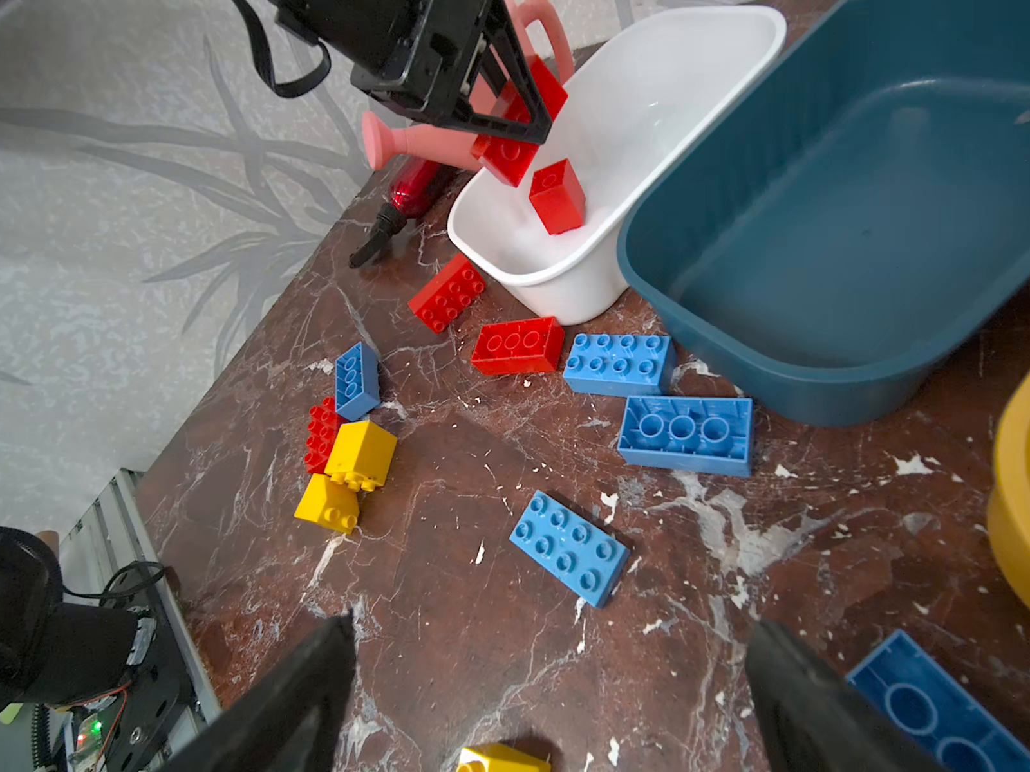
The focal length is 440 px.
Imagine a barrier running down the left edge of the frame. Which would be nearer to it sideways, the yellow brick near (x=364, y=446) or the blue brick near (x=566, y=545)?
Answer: The yellow brick
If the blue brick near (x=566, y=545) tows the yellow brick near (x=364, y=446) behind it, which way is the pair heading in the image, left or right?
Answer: Right
